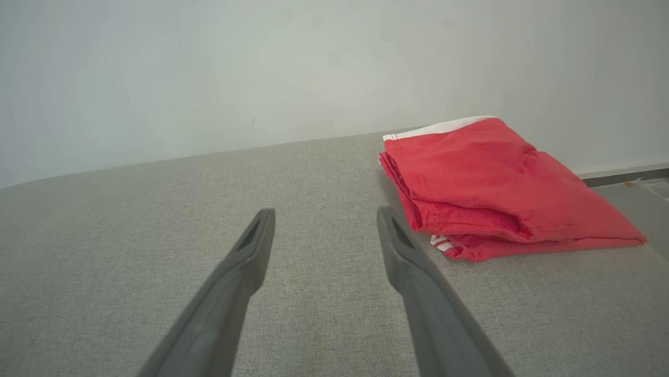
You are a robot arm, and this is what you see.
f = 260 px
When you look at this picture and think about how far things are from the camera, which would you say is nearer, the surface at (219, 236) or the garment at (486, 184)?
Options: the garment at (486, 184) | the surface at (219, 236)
the garment at (486, 184)

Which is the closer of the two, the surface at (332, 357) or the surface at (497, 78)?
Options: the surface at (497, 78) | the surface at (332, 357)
the surface at (332, 357)

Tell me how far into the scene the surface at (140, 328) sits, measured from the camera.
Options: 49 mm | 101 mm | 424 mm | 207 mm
207 mm

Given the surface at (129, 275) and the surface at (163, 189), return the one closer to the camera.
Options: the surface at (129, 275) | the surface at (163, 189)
the surface at (129, 275)

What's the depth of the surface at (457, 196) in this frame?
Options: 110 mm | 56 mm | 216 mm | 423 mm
216 mm

